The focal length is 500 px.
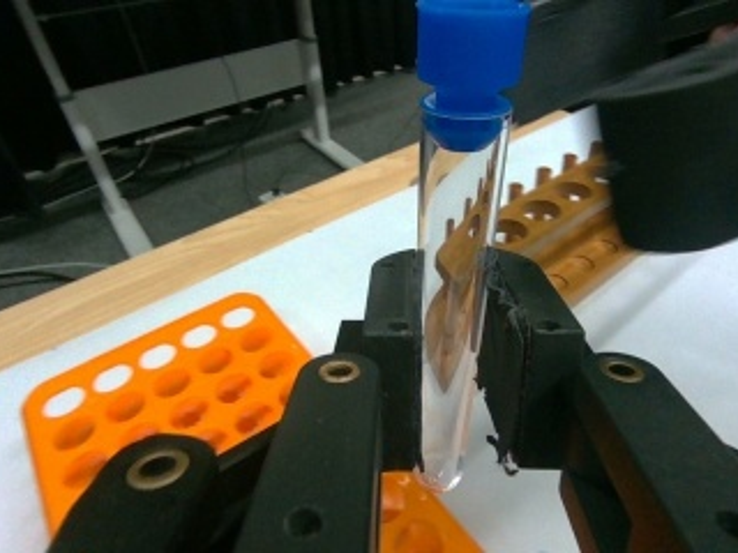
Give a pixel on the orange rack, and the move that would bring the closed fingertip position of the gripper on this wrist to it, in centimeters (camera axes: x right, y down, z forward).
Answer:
(162, 383), offset (-12.0, 4.6, 14.3)

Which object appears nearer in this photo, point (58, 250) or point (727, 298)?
point (727, 298)

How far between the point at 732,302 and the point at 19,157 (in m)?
2.209

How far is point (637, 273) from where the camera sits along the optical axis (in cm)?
35.5

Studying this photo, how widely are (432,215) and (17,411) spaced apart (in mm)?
332

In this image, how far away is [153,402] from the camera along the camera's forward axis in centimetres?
24.4

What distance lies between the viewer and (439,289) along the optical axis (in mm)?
80

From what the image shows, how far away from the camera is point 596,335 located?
31.4 centimetres

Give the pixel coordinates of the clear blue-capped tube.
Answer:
[462, 286]

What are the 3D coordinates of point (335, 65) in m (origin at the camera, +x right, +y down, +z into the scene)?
(-0.152, -0.984, 2.347)

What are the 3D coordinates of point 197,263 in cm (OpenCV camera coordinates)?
(-14.6, -1.1, 43.8)

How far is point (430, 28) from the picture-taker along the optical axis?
2.36 inches

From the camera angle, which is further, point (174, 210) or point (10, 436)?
point (174, 210)

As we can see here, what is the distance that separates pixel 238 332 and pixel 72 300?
0.215 meters

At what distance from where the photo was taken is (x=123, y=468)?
0.059 m

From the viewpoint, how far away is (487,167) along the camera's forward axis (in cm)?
6.8

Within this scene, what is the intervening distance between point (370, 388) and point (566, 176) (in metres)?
0.274

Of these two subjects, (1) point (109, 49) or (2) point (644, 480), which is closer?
(2) point (644, 480)

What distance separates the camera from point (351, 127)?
2.096 metres
